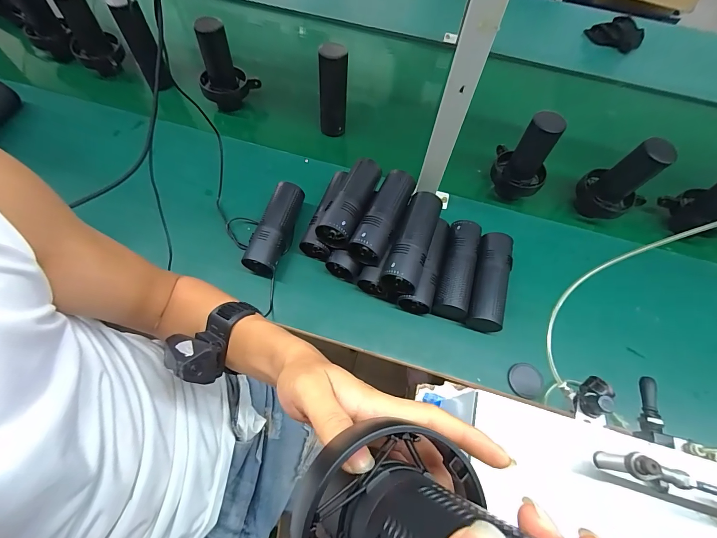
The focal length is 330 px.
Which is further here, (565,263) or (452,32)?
(452,32)

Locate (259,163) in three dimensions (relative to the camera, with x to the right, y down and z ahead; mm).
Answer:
(-210, -223, 699)

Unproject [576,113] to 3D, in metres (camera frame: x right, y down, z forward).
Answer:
(0.614, -0.439, 0.934)

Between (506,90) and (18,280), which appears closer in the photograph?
(18,280)

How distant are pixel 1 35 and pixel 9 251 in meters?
1.276

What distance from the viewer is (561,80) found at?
0.899 meters

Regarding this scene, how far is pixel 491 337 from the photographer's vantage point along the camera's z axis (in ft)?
1.753

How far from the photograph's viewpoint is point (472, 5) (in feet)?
1.160

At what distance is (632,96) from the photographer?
0.866 meters

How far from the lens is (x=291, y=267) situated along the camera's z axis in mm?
577

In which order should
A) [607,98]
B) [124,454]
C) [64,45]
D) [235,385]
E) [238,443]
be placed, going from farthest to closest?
1. [607,98]
2. [64,45]
3. [235,385]
4. [238,443]
5. [124,454]

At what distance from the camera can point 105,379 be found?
0.293 meters

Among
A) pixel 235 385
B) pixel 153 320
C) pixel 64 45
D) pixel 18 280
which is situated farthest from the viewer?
pixel 64 45

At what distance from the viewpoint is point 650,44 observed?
93.7 cm

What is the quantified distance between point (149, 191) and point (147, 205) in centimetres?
2.8

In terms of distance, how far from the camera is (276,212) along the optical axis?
0.564m

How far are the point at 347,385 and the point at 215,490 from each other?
0.837ft

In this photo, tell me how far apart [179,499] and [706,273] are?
2.853 feet

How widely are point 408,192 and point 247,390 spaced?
1.284 feet

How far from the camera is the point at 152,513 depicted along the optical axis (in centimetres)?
30.1

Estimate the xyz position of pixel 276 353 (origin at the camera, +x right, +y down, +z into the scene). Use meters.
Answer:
(-0.067, 0.068, 0.268)

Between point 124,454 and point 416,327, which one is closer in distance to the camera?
point 124,454

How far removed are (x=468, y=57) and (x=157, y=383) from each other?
0.513 meters
